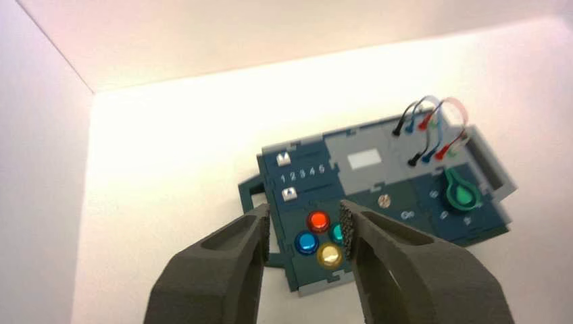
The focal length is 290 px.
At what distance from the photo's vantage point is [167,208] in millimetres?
489

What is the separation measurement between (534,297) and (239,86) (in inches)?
23.40

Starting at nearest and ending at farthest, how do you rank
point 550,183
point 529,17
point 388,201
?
point 388,201 → point 550,183 → point 529,17

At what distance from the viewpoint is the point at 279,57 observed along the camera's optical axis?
2.001ft

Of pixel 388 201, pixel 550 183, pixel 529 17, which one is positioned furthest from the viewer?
pixel 529 17

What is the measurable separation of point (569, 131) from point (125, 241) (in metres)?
0.798

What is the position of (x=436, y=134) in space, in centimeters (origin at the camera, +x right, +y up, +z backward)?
(22.6, 4.2, -43.6)

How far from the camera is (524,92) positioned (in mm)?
565

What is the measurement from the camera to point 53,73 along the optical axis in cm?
51.4

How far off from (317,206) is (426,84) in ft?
1.212

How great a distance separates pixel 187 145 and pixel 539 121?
654mm

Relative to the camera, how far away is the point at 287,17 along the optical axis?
569 mm

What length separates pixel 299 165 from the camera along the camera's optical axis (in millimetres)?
420

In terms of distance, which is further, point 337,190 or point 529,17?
point 529,17

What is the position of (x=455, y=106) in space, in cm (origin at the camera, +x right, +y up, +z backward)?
(32.5, 10.8, -55.6)

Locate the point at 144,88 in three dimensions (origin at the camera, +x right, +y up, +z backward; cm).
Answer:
(-28.5, 15.0, -59.0)

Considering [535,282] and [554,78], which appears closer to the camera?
[535,282]

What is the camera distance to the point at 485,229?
0.380m

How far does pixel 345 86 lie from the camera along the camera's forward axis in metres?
0.580

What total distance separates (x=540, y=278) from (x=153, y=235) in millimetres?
595

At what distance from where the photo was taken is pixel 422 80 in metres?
0.582

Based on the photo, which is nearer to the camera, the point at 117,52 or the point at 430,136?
the point at 430,136

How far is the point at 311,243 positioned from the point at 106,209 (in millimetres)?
356
